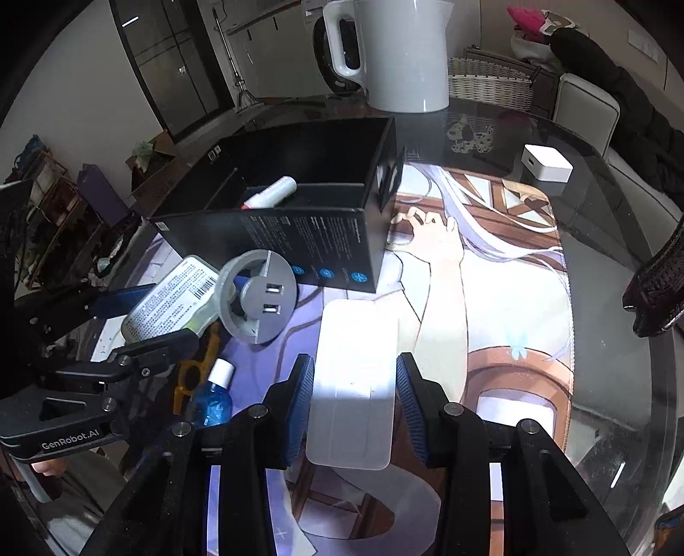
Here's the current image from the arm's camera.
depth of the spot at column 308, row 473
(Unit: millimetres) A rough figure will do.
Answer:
124 mm
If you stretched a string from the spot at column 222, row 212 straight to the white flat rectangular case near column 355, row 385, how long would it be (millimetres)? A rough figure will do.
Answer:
123 mm
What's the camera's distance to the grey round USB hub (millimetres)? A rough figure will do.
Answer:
151 mm
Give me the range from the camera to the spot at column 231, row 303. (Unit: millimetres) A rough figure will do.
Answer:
143 mm
